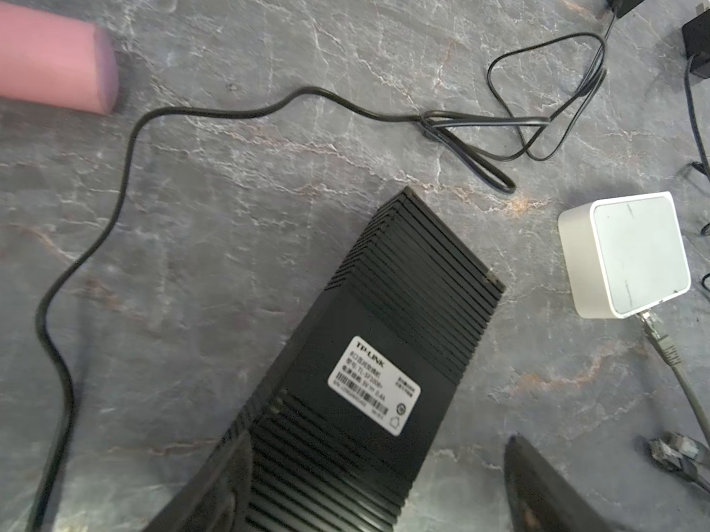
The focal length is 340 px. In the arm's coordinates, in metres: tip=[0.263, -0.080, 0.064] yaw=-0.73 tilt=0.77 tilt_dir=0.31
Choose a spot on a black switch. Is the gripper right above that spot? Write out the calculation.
Black switch: at (351, 295)
Going straight down, the gripper lands at: (330, 437)
Gap right in the image ~ 0.007 m
Gap up in the image ~ 0.048 m
Image right, in the arm's axes = (cos(yaw), sin(yaw)) = (cos(-0.73), sin(-0.73)) = (0.745, -0.667)
Image up, in the arm's axes = (-sin(yaw), cos(yaw)) = (0.667, 0.745)
Move = gap right * image right + gap up * image up = 0.007 * (0.745, -0.667) + 0.048 * (0.667, 0.745) = (0.037, 0.031) m
New position = tip + move = (0.263, -0.080) + (0.037, 0.031) = (0.300, -0.049) m
Length of the move = sqrt(0.037**2 + 0.031**2) = 0.048 m
Lined up (within 0.02 m)? 0.048 >= 0.02, so no
